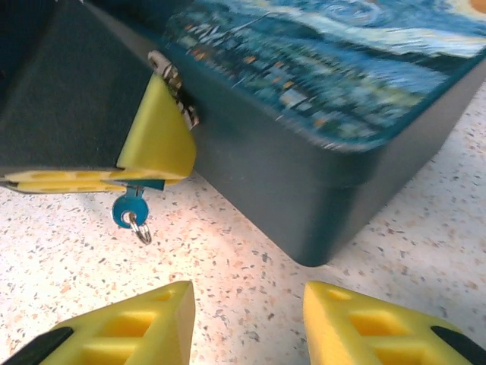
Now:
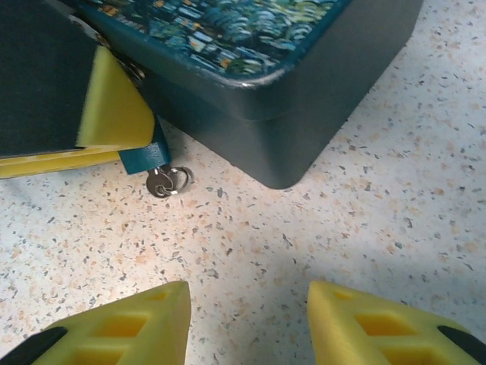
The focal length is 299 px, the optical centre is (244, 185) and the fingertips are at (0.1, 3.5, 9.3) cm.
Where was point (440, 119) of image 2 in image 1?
[473, 215]
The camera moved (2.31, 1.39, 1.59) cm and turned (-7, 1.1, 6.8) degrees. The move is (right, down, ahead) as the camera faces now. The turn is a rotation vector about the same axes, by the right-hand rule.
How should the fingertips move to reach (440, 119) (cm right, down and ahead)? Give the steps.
In image 1: (473, 215)
Lens distortion: small
With the camera's turn undone = (473, 215) rotated by (7, -1.1, -6.8) degrees = (464, 152)
Parallax in y = 152 − 119 = 33 px
Pixels from centre = 152 − 185 = -33 px
Depth = (focal length × move down − pixels from centre × move ahead) ÷ parallax = (299 × 1.39 − (-33) × 1.59) ÷ 33 = (415.61 − (-52.47)) ÷ 33 = 468.08 ÷ 33 = 14.2 cm
Right of the camera ≈ 9.5 cm
Down from the camera ≈ -3.2 cm
Offset = (right, down, depth) − fingertips = (9.5, -3.2, 14.2) − (0.1, 3.5, 9.3) = (9.4, -6.7, 4.9) cm
Between the fingers? no
